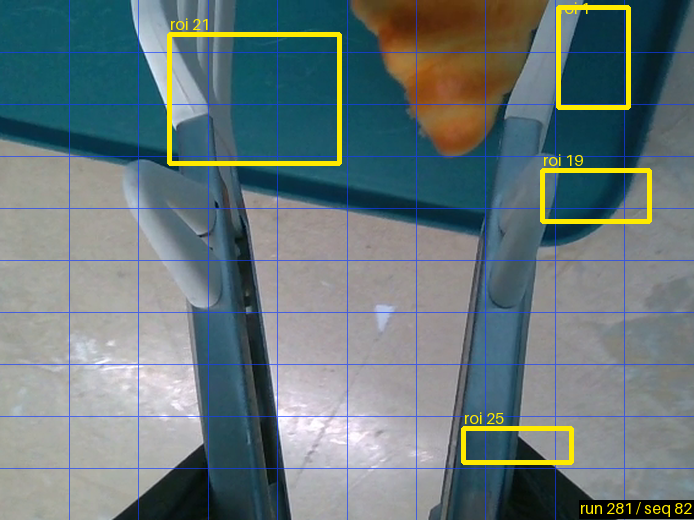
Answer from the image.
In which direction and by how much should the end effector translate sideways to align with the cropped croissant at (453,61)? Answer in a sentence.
The lateral shift required before the jaws line up with the cropped croissant at (453,61) is 3.3 centimeters right.
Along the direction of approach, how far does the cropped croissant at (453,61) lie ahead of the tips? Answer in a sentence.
Along the tool axis, the cropped croissant at (453,61) sits beyond the tool tip by 12.6 centimeters.
